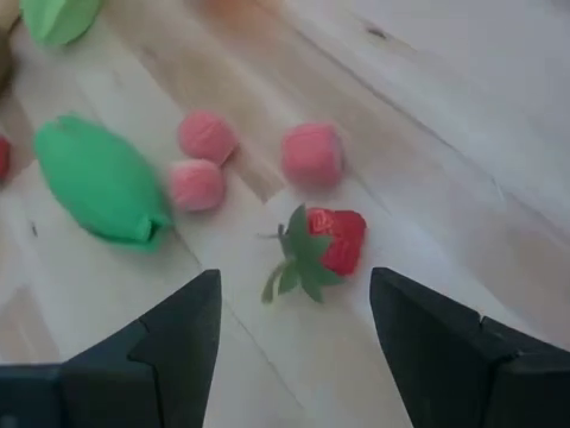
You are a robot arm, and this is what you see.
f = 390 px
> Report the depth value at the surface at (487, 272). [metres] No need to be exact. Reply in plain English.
Relative to the camera, the surface at (487, 272) sits at a depth of 0.16 metres.
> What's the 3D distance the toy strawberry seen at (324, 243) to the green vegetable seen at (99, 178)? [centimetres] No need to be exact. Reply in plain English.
The Euclidean distance from the toy strawberry seen at (324, 243) to the green vegetable seen at (99, 178) measures 11 centimetres.
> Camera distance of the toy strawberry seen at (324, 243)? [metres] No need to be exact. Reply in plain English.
Relative to the camera, the toy strawberry seen at (324, 243) sits at a depth of 0.15 metres.
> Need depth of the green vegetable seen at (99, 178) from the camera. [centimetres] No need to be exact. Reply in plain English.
Measured from the camera, the green vegetable seen at (99, 178) is 18 centimetres away.
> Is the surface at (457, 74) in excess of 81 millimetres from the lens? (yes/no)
yes
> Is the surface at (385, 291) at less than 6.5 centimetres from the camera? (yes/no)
no
